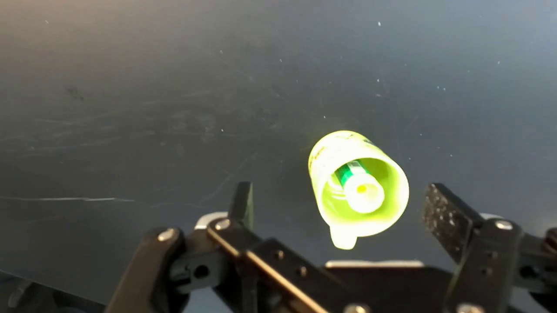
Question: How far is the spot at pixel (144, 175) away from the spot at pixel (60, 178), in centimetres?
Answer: 10.2cm

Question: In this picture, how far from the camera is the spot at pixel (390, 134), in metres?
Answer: 0.383m

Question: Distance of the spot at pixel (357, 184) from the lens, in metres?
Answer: 0.277m

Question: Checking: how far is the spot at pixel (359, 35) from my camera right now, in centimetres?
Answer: 34.6cm

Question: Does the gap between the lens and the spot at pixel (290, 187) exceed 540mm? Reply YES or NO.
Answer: NO

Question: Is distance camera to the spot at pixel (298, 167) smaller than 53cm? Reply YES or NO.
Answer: YES

